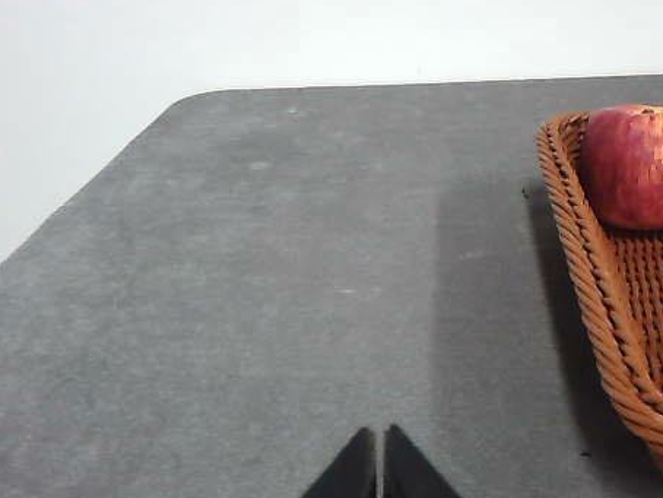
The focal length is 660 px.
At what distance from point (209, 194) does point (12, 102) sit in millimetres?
399

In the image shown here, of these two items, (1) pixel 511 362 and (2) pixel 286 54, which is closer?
(1) pixel 511 362

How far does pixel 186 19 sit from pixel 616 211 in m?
0.507

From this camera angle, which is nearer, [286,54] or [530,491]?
[530,491]

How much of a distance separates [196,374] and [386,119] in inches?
14.81

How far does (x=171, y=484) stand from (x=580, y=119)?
307mm

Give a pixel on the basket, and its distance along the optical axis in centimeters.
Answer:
[605,301], 24.4 centimeters

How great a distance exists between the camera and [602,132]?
0.366 meters

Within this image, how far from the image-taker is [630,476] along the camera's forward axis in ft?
0.795

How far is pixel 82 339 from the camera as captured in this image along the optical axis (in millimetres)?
356

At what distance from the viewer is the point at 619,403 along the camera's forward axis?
0.661 feet

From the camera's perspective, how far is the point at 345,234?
0.432 metres

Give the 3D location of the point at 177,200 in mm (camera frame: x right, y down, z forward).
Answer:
(-112, -35, 498)

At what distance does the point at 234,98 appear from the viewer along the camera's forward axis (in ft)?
2.391

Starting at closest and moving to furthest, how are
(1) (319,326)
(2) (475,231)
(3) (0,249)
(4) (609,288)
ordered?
(4) (609,288)
(1) (319,326)
(2) (475,231)
(3) (0,249)

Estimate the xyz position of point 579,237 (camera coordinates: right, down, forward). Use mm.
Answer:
(110, -5, 289)

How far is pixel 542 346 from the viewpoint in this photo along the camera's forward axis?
313mm

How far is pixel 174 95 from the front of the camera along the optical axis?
2.448 ft
